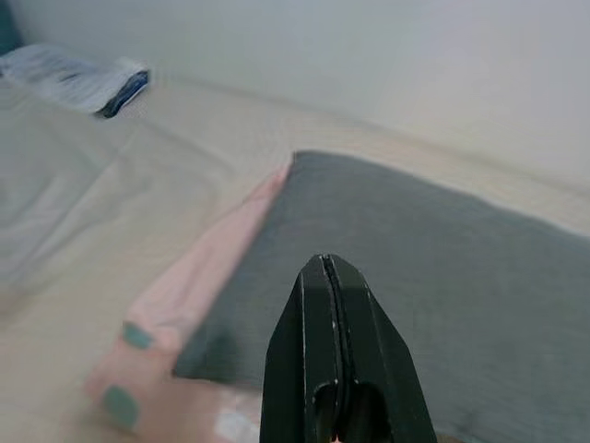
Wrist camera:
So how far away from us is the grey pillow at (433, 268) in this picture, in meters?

0.273m

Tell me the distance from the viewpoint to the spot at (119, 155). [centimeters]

68.2cm

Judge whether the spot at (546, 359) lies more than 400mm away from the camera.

No

